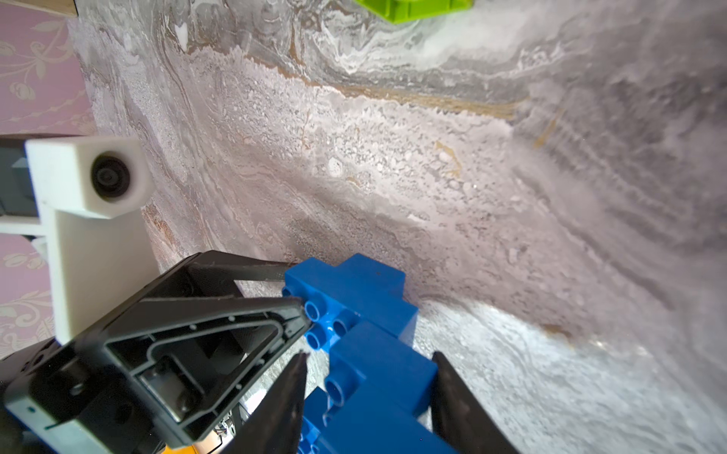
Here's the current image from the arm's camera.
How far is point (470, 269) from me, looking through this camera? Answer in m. 0.111
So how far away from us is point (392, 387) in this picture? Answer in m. 0.076
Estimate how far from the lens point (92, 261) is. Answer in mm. 119
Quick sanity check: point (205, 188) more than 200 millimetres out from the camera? yes
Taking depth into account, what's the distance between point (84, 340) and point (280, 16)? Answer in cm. 17.0
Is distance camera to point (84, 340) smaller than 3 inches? no
